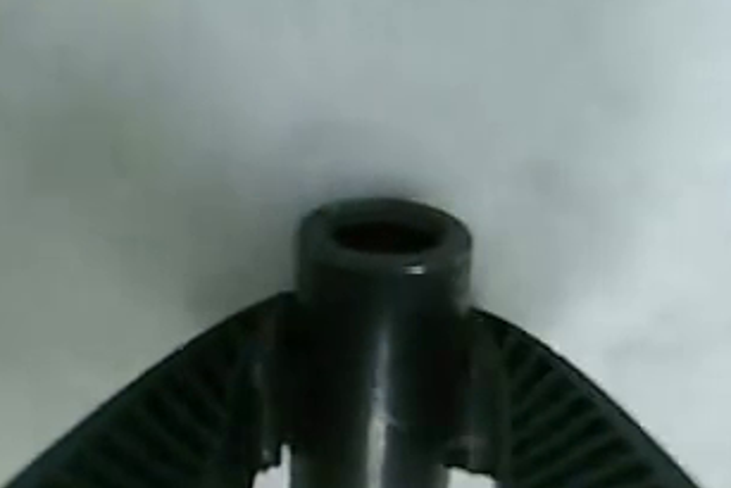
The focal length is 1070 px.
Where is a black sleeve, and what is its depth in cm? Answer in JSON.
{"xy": [379, 374], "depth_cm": 11.8}
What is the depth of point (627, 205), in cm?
13.5
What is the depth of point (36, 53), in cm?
12.4
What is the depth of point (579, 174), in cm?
13.2
